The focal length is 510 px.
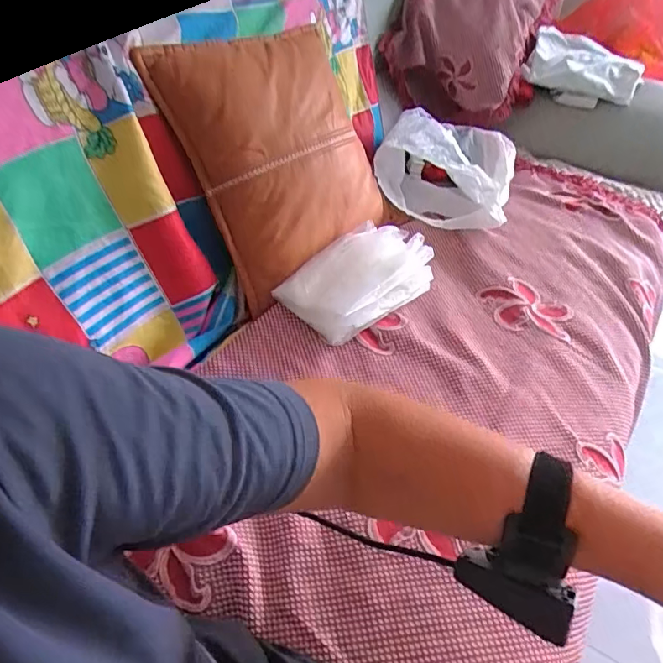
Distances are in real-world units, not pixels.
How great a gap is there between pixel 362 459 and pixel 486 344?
1.717 ft

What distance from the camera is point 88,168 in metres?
0.640

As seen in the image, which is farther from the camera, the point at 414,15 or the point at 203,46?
the point at 414,15

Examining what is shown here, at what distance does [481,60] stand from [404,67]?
18.7 cm

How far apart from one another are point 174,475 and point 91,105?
1.962ft

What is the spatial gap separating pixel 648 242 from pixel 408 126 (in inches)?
20.50

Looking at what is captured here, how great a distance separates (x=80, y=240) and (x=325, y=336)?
35.4 cm

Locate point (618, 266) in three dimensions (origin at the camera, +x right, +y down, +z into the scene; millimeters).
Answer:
(513, -116, 909)

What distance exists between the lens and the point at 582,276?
34.91 inches

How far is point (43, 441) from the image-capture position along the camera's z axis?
17.2 cm

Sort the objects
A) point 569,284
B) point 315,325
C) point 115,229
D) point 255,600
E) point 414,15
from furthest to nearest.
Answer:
point 414,15 → point 569,284 → point 315,325 → point 115,229 → point 255,600

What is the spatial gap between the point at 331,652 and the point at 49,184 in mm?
608

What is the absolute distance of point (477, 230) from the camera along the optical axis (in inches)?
37.59

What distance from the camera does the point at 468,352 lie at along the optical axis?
755 millimetres

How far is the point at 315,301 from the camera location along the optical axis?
2.437 feet

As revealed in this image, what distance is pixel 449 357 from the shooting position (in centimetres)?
75.2

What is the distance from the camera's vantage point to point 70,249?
65.6 centimetres

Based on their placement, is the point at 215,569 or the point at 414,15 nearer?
the point at 215,569

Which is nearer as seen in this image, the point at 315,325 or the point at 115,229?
the point at 115,229

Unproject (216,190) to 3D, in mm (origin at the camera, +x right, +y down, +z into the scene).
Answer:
(-167, -204, 737)

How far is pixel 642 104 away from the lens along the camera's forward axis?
3.964 feet

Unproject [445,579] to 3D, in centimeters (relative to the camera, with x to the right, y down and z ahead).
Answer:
(12.1, 26.3, 54.0)

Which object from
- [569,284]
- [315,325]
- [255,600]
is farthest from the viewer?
[569,284]
